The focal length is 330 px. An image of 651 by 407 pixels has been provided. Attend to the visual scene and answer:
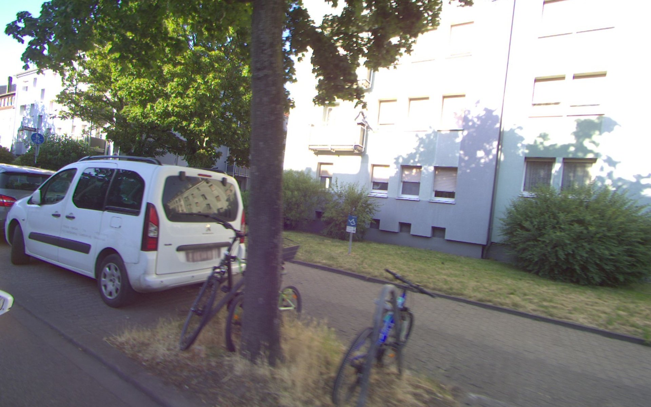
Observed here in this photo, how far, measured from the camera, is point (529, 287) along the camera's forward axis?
7416mm

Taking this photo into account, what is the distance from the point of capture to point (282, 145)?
9.72 ft

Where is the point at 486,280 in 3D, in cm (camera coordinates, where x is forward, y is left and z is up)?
(779, -372, -151)

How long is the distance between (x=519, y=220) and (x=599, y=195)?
1.98m

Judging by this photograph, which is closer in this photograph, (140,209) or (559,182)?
(140,209)

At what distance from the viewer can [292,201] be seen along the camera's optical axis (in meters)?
13.0

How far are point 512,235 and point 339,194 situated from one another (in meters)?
7.39

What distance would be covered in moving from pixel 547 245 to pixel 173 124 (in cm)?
1558

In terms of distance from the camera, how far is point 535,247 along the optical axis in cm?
929

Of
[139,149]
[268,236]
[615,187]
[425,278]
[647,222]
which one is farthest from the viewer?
[139,149]

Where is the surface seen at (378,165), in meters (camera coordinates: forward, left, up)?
(14.73, -2.29, 1.99)

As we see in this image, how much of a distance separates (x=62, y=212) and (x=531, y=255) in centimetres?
1048

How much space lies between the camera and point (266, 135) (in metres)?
2.92

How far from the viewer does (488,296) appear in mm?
6307

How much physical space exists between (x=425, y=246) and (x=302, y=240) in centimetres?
520

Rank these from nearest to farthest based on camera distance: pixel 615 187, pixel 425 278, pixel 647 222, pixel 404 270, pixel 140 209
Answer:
pixel 140 209
pixel 425 278
pixel 404 270
pixel 647 222
pixel 615 187

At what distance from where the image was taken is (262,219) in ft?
9.33

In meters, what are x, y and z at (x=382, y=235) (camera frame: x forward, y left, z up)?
(14.36, -2.40, -0.95)

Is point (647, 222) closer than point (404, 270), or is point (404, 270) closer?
point (404, 270)

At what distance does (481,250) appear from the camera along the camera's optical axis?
484 inches

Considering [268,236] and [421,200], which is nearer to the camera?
[268,236]

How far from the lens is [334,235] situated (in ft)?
42.1

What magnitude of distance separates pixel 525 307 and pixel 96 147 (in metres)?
30.2
